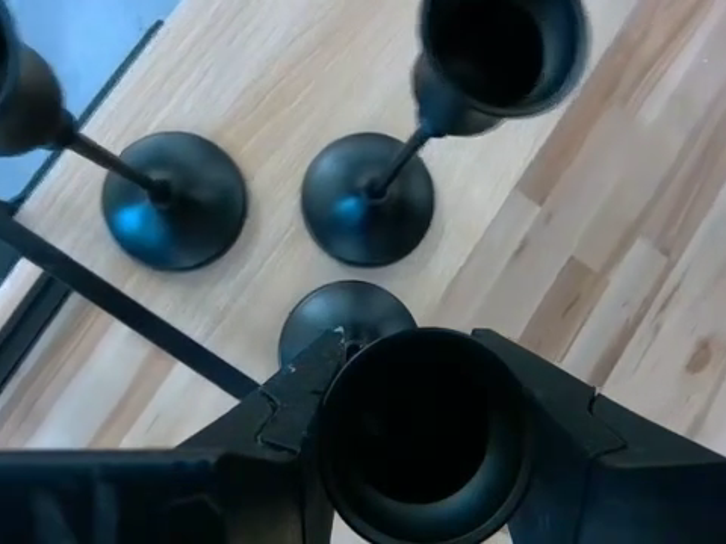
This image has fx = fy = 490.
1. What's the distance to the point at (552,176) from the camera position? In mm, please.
427 millimetres
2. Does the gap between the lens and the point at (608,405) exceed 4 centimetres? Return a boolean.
True
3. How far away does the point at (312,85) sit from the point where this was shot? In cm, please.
25.4 centimetres
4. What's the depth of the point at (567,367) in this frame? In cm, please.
42.2 centimetres
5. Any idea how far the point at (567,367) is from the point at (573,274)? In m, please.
0.082 metres
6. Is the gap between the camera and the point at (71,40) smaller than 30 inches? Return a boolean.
False
